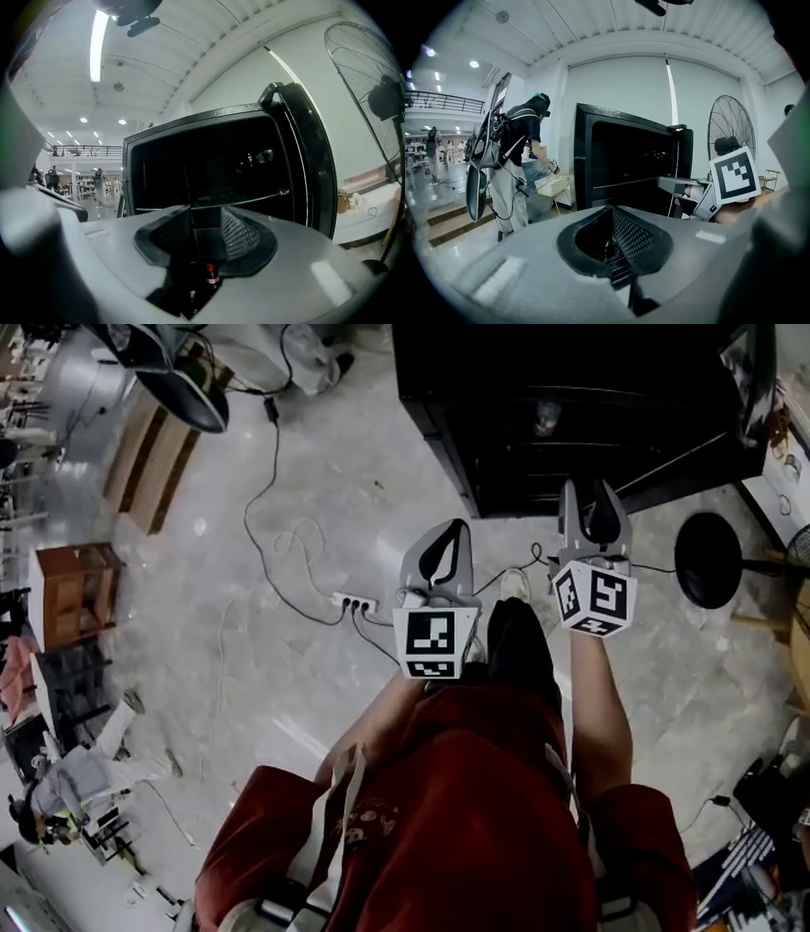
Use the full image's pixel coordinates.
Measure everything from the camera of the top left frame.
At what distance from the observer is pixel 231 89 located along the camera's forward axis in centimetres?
119.8

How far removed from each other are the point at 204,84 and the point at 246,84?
0.88 m

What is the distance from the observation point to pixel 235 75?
3.705ft

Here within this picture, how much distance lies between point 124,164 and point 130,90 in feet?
7.77

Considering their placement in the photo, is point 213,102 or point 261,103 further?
point 213,102

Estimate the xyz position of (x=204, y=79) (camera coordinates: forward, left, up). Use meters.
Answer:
(1.435, -0.020, 1.460)

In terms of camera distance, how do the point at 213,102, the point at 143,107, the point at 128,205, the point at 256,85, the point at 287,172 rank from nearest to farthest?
the point at 287,172
the point at 128,205
the point at 256,85
the point at 213,102
the point at 143,107

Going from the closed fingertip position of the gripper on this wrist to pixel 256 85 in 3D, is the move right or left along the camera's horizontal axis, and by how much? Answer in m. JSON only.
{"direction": "right", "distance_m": 0.673}

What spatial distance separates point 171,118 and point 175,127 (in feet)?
7.67

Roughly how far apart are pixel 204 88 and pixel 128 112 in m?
1.94

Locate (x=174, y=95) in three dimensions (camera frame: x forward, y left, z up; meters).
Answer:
(1.949, 0.687, 1.481)

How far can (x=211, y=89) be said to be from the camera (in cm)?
148.1

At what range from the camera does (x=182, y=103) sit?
6.050 ft

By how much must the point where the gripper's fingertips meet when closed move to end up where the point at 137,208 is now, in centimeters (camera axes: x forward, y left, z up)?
(6.7, 14.0, -5.8)

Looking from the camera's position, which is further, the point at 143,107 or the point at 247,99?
the point at 143,107

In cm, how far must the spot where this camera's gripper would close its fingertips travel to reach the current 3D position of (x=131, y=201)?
17.4

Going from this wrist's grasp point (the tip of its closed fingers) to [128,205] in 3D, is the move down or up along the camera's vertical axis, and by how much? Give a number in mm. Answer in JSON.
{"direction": "down", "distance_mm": 55}

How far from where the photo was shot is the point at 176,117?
6.639 feet

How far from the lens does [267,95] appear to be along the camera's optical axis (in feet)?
0.48

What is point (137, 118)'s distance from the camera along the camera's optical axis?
2.08m

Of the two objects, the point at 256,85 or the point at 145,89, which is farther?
the point at 145,89

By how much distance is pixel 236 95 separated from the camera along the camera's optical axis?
1.15 meters

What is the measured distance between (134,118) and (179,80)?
1.45 meters

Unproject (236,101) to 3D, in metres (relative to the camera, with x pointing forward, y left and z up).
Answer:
(1.157, -0.449, 0.788)

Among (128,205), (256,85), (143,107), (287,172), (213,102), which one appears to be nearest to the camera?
(287,172)

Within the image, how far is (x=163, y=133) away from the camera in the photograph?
0.19m

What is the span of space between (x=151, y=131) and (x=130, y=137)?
0.07m
